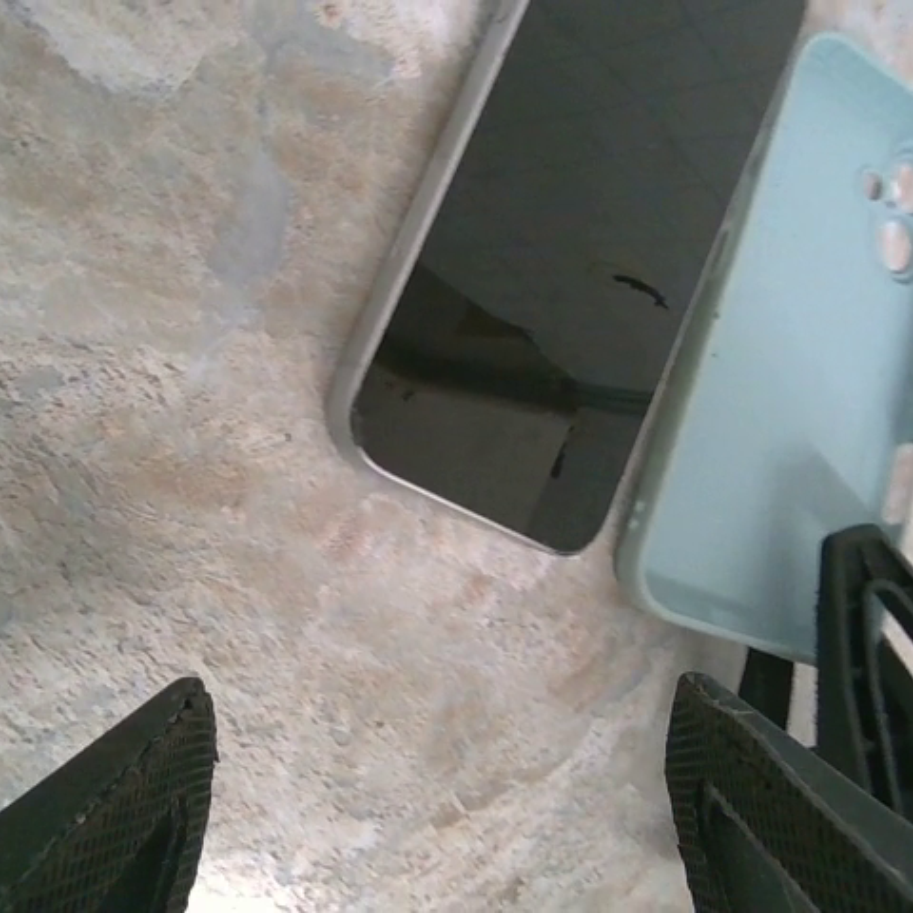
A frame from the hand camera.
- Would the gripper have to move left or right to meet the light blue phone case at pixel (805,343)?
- Right
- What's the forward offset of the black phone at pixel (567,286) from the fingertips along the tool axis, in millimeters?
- 71 mm
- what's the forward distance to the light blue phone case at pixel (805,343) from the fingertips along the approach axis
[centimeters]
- 13 cm
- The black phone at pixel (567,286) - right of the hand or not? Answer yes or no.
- Yes
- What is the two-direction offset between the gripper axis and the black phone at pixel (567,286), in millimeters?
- 24 mm to the right, 37 mm up
